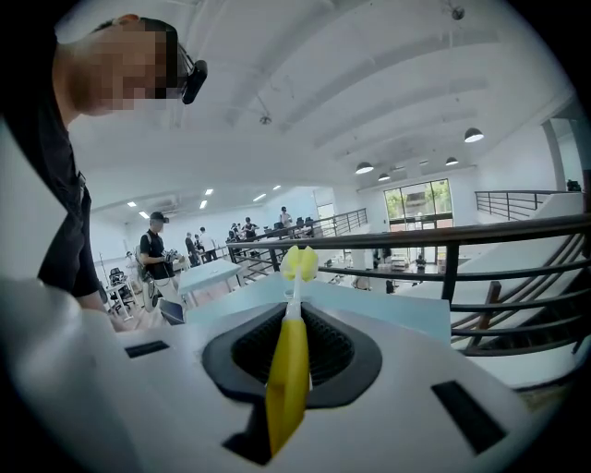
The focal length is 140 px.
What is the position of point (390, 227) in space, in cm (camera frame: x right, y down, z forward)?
(525.3, -43.5, 667.5)

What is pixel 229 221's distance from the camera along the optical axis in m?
6.551

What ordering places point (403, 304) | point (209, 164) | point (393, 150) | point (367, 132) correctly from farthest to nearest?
point (393, 150)
point (367, 132)
point (209, 164)
point (403, 304)

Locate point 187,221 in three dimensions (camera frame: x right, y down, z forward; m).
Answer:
(-5.022, -0.690, 5.695)

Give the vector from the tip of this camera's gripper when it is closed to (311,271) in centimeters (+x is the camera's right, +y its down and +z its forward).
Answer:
(3.4, -0.1, 9.4)

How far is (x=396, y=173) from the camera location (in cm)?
520.4

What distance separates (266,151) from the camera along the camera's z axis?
3356mm

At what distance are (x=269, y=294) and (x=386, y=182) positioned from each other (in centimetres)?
748.9

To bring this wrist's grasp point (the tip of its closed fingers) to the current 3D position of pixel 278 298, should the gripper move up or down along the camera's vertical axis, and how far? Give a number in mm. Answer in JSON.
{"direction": "down", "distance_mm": 325}

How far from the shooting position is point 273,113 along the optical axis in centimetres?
265.8

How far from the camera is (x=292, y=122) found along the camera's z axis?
3.111 m

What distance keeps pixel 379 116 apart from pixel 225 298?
16.715 ft

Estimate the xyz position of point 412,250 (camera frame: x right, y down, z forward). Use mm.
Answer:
(6347, 807, 6092)

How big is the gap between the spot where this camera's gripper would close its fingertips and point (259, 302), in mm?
787

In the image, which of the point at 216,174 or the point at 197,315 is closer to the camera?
the point at 197,315

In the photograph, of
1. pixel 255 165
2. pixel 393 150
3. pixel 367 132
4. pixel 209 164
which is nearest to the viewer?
pixel 209 164

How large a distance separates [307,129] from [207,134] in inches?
107.18

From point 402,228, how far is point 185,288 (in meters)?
8.758

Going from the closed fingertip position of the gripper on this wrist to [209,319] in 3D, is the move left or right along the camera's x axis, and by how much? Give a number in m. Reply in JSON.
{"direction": "left", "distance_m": 0.472}

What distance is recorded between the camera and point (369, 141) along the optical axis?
4.133 metres

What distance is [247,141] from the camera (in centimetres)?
300.1

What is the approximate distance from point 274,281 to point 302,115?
3.897 metres

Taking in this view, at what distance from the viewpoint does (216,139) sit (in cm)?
248.9

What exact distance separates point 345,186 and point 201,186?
5.855 m

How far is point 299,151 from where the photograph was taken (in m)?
4.134

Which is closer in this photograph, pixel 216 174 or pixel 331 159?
pixel 216 174

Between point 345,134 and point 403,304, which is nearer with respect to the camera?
point 403,304
